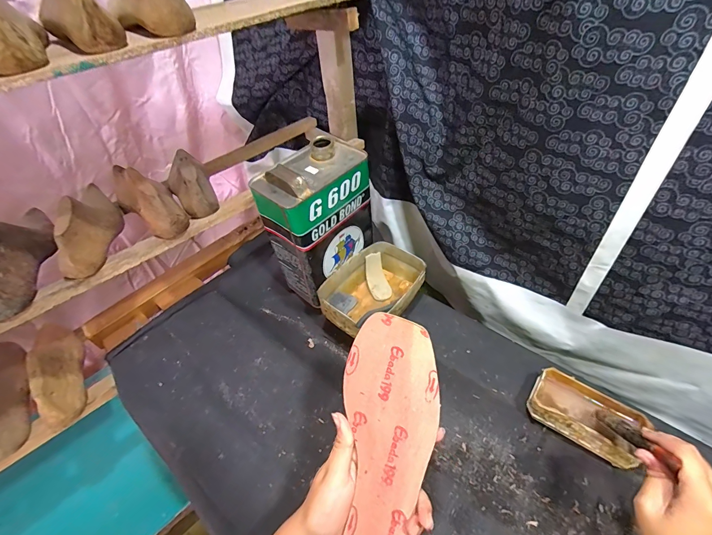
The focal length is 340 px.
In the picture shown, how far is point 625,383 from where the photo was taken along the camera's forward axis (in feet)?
2.209

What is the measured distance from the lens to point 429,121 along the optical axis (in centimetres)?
63.1

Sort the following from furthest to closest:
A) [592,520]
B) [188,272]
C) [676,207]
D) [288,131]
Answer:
1. [288,131]
2. [188,272]
3. [676,207]
4. [592,520]

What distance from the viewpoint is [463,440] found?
475 mm

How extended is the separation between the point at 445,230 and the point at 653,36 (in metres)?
0.404

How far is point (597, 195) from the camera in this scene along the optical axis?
49.1cm

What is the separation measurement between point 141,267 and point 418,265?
77.7cm

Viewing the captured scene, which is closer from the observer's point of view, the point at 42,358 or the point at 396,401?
the point at 396,401

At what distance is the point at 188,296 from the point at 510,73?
66.5 centimetres

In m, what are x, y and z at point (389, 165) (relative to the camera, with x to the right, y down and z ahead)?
(0.075, -0.230, 0.756)

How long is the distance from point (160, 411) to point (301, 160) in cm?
43.6

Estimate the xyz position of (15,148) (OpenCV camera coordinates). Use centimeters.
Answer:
(-68.7, -24.0, 67.8)

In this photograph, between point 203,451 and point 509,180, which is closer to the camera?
point 203,451

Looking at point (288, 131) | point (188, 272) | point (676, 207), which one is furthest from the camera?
point (288, 131)

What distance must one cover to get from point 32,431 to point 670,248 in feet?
3.177

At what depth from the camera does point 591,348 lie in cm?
64.0

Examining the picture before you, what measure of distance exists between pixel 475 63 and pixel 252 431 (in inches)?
25.50

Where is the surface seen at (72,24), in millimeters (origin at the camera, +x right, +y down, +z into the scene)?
(-287, -247, 340)

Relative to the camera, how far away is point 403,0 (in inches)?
23.02

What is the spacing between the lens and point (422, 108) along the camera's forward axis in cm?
61.6

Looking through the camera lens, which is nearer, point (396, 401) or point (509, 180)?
point (396, 401)

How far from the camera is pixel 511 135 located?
52.8 centimetres

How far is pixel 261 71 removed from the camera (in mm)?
785
